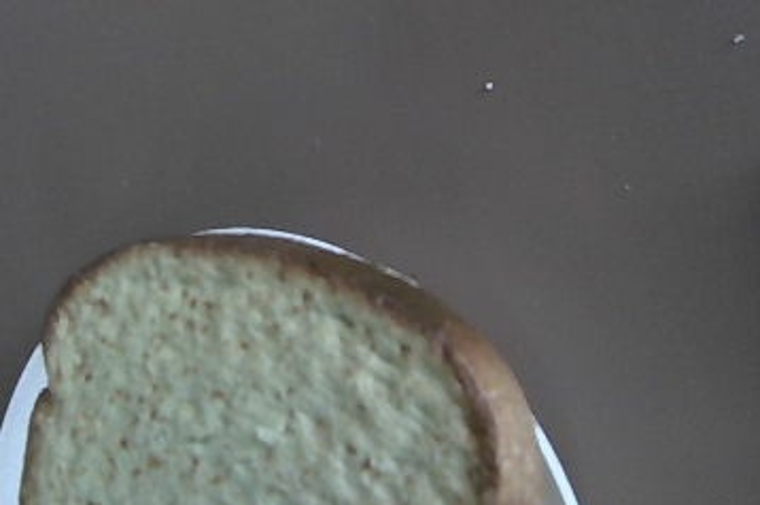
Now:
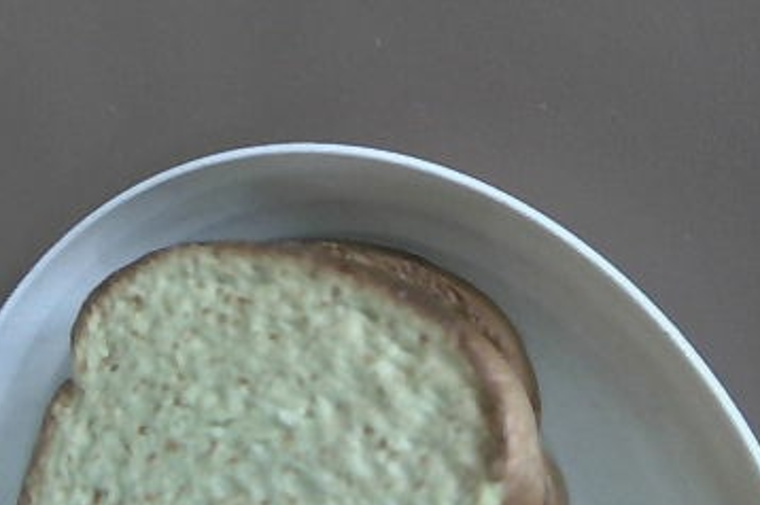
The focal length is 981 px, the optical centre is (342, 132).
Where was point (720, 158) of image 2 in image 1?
[560, 242]
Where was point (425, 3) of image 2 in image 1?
[351, 113]
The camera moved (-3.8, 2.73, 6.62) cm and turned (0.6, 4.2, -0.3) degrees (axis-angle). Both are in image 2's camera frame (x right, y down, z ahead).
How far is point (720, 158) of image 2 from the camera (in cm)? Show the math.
Same point in image 1: (560, 242)
Lens distortion: small
Without the rotation = (560, 242) rotated by (-0.6, -4.2, 0.3) degrees = (485, 252)
Disparity in x = 485 - 720 = -235 px
Pixels from centre = 485 - 342 = 143 px
Depth = (focal length * move right - pixels from centre * move ahead) / disparity = (981 * (-3.8) - 143 * 6.62) / (-235) = (-3727.8 - 946.66) / (-235) = -4674.46 / (-235) = 19.9 cm
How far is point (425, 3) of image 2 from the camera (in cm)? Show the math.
Same point in image 1: (351, 113)
Lens distortion: small
Without the rotation = (351, 113) rotated by (-0.6, -4.2, 0.3) degrees = (279, 123)
Disparity in x = 279 - 425 = -146 px
Pixels from centre = 279 - 342 = -63 px
Depth = (focal length * move right - pixels from centre * move ahead) / disparity = (981 * (-3.8) - (-63) * 6.62) / (-146) = (-3727.8 - (-417.06)) / (-146) = -3310.74 / (-146) = 22.7 cm
